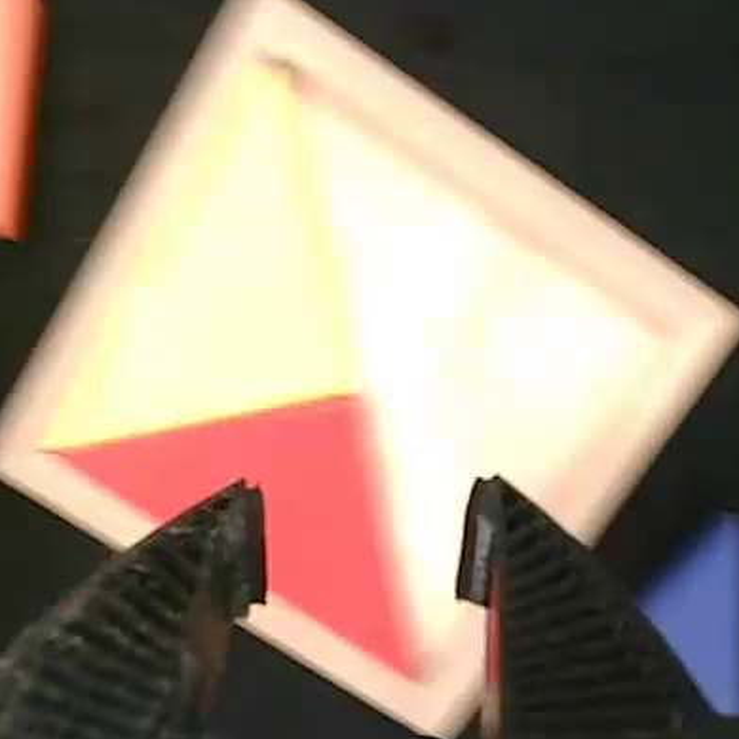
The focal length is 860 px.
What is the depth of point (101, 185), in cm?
19.2
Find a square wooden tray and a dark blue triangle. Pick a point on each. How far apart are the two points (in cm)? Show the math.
Square wooden tray: pixel (681, 346), depth ≈ 19.8 cm
Dark blue triangle: pixel (711, 608), depth ≈ 20.6 cm
Gap across the image ≈ 6.3 cm
Depth gap = 20.6 - 19.8 = 0.8 cm
Total distance = √(gap across the image² + depth gap²) = √(6.3² + 0.8²) = 6.4 cm
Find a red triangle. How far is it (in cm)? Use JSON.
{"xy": [295, 485], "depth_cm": 20.2}
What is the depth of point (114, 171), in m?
0.192
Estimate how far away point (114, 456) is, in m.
0.200
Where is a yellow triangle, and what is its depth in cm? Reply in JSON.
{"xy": [211, 316], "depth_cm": 19.4}
